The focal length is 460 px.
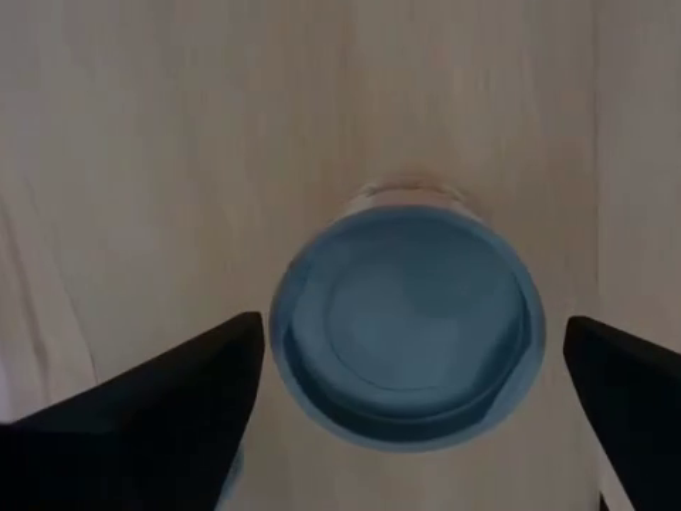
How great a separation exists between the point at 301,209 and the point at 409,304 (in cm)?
6.3

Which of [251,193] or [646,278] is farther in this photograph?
[646,278]

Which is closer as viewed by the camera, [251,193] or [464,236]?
[464,236]

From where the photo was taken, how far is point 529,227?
152 millimetres

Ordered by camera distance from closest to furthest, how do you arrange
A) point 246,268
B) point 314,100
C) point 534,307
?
point 534,307 → point 314,100 → point 246,268

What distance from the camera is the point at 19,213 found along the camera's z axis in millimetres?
221

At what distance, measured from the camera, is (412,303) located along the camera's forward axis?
11.3 centimetres

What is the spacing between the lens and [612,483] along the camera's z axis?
0.586 ft

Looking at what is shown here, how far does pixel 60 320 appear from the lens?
0.238 metres

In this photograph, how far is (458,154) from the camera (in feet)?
0.487

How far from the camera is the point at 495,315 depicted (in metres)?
0.110

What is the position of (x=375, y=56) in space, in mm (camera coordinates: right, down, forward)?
(11, -62, 143)

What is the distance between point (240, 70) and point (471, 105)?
75 mm

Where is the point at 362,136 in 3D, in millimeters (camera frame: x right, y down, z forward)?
(7, -39, 151)

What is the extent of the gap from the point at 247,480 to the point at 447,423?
12.1 cm

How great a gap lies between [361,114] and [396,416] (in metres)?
0.093

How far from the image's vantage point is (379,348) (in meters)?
0.117
